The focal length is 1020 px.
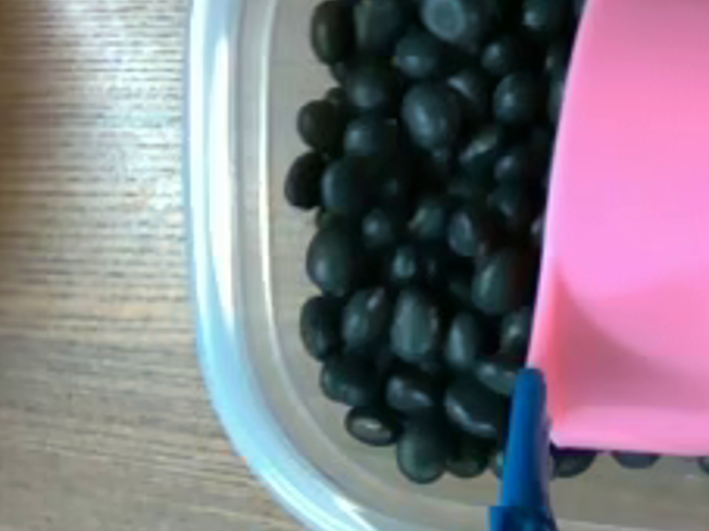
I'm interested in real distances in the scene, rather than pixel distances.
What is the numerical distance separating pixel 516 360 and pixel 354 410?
0.028 meters

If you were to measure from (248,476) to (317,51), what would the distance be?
116 millimetres

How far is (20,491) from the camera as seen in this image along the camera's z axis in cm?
27.3

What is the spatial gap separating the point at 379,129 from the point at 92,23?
4.64 inches

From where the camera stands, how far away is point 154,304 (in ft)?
0.827

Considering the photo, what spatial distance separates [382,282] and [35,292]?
0.432ft

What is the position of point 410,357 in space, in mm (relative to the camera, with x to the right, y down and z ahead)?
(9, 14, 158)

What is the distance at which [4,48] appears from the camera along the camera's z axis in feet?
0.870

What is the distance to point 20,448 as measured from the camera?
0.892ft

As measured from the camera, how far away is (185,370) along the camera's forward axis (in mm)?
250

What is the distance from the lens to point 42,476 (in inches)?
10.61

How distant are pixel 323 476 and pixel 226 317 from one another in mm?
28

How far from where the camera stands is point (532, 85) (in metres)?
0.154

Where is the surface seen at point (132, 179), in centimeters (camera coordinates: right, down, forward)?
(-5.0, -2.0, 25.3)

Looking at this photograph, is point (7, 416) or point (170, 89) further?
point (7, 416)

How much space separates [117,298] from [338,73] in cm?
11.0

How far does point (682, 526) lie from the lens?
0.202m

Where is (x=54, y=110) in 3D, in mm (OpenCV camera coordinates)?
(-69, -36, 260)

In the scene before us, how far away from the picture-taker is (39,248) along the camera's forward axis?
265mm
